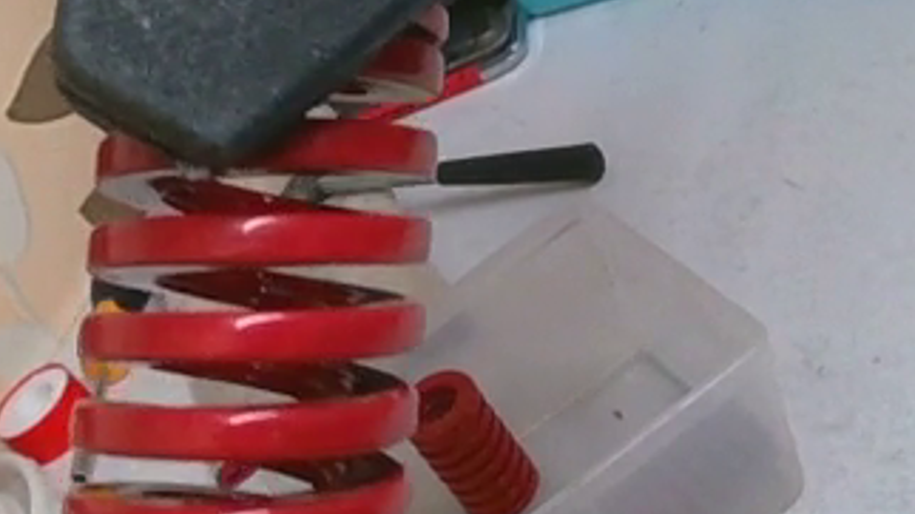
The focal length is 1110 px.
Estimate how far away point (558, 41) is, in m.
0.634
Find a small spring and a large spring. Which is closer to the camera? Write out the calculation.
Small spring: pixel (473, 441), depth: about 36.7 cm
Large spring: pixel (245, 381), depth: about 8.5 cm
Compare the depths: 8.5 < 36.7
Answer: large spring
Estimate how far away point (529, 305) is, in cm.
47.4
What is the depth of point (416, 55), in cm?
8.7
